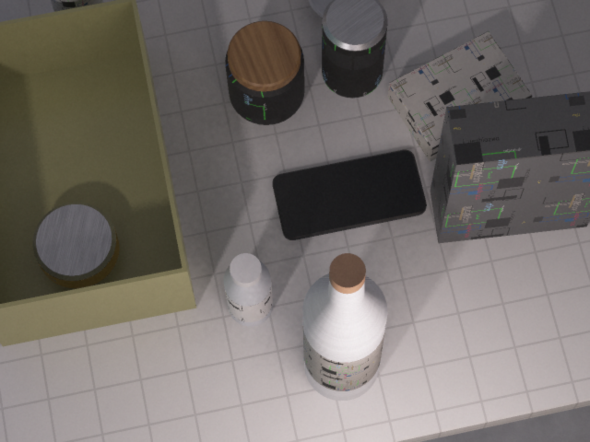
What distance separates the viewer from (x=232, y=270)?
4.714 feet

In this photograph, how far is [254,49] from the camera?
5.060ft

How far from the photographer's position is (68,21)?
1549 mm

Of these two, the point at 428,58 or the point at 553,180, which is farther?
the point at 428,58

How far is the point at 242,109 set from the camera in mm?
1592

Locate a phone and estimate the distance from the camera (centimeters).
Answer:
(348, 194), 158.1 centimeters

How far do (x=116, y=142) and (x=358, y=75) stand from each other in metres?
0.27

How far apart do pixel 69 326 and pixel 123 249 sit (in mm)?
103

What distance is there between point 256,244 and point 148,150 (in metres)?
0.16

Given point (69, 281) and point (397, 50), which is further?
point (397, 50)

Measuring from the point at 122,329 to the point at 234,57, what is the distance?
29.9cm

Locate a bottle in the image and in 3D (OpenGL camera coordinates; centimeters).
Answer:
(344, 330), at (4.3, -9.5, -131.7)

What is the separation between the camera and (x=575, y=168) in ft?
4.62

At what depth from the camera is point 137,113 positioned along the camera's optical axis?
1621 millimetres

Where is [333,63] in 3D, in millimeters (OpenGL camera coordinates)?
(39, 163, -1561)

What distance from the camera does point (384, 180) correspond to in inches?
62.44

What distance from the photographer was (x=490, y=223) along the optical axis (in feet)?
5.01

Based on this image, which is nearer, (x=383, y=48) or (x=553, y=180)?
(x=553, y=180)

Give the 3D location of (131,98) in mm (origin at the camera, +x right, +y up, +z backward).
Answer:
(-176, 132, -1628)
